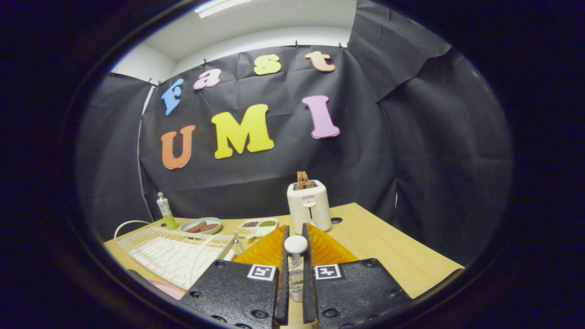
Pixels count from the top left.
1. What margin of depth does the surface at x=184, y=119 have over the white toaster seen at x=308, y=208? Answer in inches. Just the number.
13.3
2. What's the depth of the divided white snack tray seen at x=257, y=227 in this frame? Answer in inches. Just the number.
19.6
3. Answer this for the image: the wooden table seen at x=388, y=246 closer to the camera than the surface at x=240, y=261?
no
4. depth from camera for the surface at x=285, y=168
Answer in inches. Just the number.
29.1
